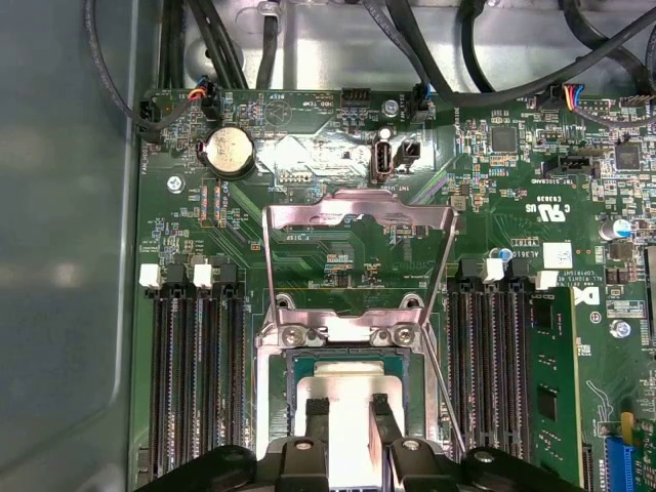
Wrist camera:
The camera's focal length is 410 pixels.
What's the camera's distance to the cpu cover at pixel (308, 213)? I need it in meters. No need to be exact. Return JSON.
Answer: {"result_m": 0.13}
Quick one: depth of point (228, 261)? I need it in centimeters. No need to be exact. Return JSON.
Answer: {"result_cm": 17}
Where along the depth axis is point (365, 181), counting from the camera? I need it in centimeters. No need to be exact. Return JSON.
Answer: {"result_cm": 18}
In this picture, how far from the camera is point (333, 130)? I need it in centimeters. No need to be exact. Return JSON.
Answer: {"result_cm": 18}
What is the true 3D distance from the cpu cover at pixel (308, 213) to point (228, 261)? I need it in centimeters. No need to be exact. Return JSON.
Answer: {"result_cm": 6}
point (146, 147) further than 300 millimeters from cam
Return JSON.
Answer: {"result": false}
